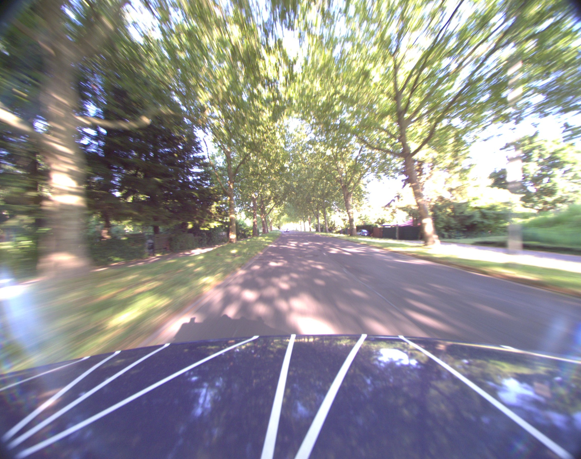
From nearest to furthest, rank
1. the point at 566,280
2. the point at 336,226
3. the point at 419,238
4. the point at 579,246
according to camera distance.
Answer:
the point at 566,280 → the point at 579,246 → the point at 419,238 → the point at 336,226

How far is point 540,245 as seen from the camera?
1216cm

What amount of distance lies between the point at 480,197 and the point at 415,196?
16.3 m

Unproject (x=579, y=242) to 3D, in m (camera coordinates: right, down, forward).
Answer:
(16.46, 0.71, 11.68)

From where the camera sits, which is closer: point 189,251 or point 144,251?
point 144,251

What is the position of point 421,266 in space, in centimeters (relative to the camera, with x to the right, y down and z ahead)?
(506, 144, 804)

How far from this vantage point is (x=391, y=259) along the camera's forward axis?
32.8 ft

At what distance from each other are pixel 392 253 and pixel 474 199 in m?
19.2

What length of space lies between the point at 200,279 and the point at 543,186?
42.7 m

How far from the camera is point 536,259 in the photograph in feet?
32.3

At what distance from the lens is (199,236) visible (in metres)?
25.8

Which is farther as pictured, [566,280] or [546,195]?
[546,195]

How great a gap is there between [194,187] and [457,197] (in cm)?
2536

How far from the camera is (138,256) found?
598 inches

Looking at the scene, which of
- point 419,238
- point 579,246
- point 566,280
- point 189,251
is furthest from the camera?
point 419,238

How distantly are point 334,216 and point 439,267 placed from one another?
45914 mm

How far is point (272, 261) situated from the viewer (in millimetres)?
10568

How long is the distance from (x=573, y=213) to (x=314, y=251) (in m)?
19.5

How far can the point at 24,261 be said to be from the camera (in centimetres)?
879

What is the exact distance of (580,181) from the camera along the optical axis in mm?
28377

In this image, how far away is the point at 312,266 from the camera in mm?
8817

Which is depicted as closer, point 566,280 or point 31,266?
point 566,280

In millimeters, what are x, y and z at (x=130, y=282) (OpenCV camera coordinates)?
(-4554, 1500, 6026)
